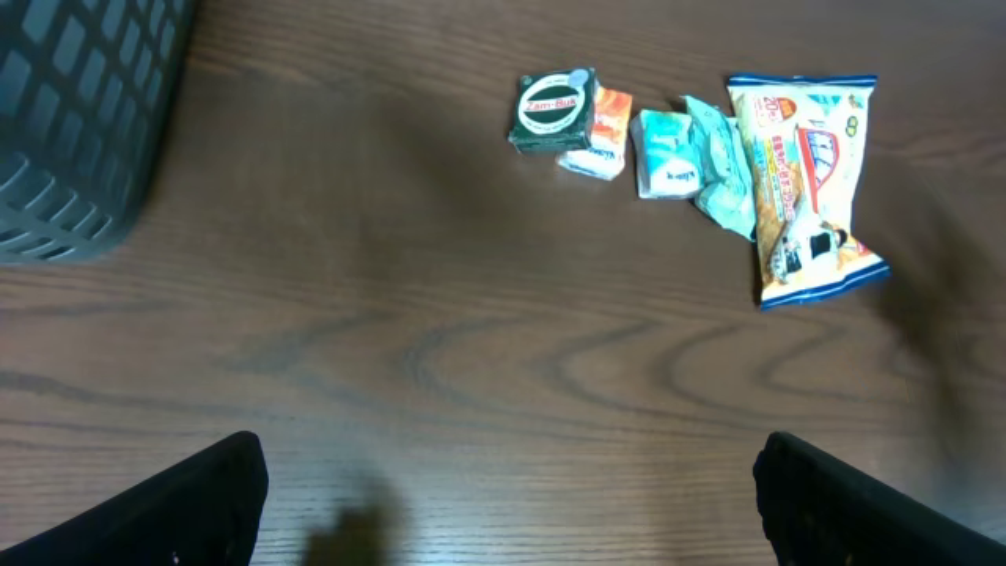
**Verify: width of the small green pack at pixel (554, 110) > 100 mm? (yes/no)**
no

